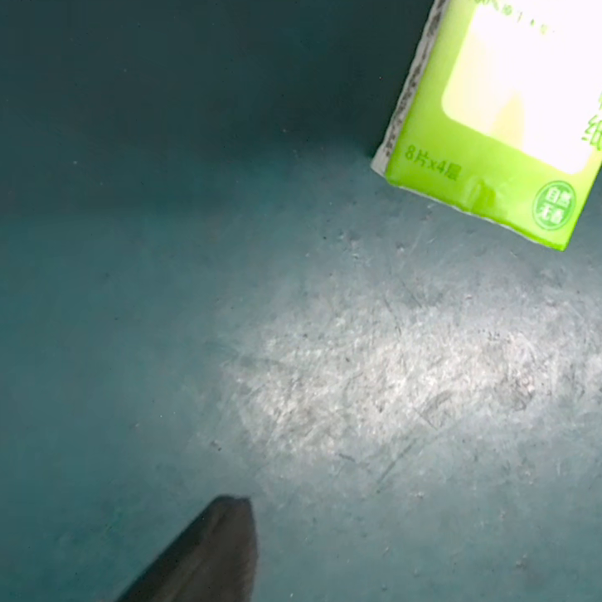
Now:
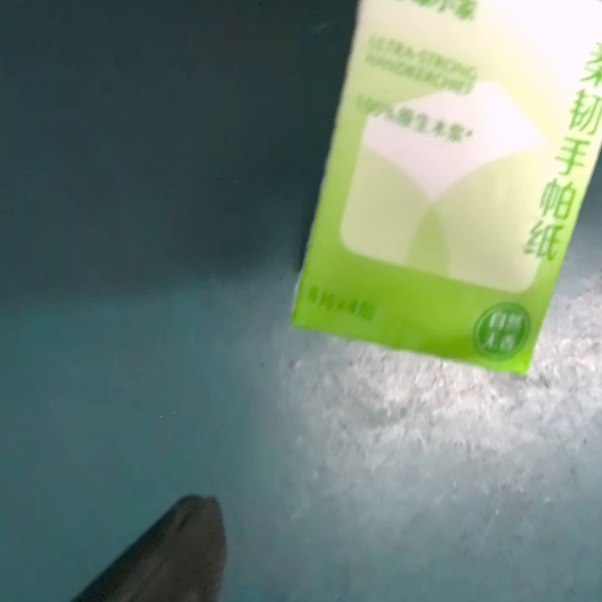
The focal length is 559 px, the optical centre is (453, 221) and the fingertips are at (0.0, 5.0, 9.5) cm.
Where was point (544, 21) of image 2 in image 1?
out of view
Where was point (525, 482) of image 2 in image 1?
[531, 373]
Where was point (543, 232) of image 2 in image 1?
[596, 125]
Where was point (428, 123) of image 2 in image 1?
[523, 17]
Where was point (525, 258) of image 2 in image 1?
[581, 144]
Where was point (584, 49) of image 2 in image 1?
out of view
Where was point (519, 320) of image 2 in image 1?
[568, 198]
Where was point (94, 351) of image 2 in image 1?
[173, 208]
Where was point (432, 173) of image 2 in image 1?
[520, 60]
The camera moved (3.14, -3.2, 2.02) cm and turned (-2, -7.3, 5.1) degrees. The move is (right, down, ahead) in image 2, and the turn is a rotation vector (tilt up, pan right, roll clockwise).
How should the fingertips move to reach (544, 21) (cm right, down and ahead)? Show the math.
In image 1: out of view, so can't triangulate
Depth by eye ≈ 9.8 cm
Right of the camera ≈ 1.6 cm
Down from the camera ≈ -3.3 cm
Offset = (right, down, depth) − fingertips = (1.6, -3.3, 9.8) − (0.0, 5.0, 9.5) = (1.6, -8.3, 0.3) cm
Between the fingers? no
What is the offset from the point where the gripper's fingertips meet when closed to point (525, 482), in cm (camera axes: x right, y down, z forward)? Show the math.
In image 1: (531, 373)
Lens distortion: small
With the camera's turn undone = (531, 373) rotated by (2, 7.3, -5.1) degrees = (617, 345)
Parallax in y = 345 − 482 = -137 px
Pixels from centre = 345 − 221 = 124 px
Depth = (focal length × move down − pixels from centre × move ahead) / parallax = (559 × (-3.2) − 124 × 2.02) / (-137) = (-1788.8 − 250.48) / (-137) = -2039.28 / (-137) = 14.9 cm
Right of the camera ≈ 1.9 cm
Down from the camera ≈ 6.5 cm
Offset = (right, down, depth) − fingertips = (1.9, 6.5, 14.9) − (0.0, 5.0, 9.5) = (1.9, 1.5, 5.4) cm
Between the fingers? no
